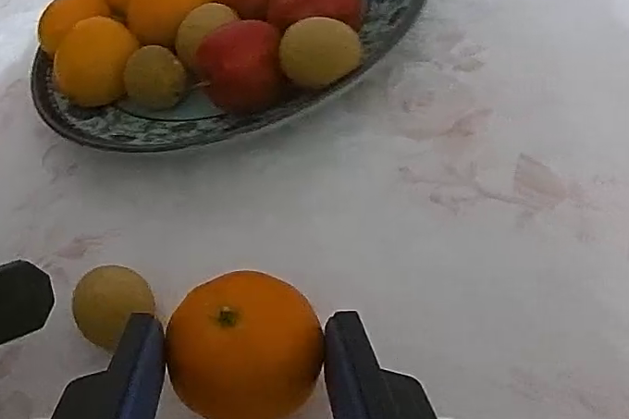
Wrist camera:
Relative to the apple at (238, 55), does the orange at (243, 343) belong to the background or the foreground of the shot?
the foreground
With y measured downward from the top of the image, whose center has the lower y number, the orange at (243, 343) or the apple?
the apple
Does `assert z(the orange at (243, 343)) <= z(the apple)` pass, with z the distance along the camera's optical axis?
yes
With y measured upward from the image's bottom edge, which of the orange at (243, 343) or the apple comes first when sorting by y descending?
the apple
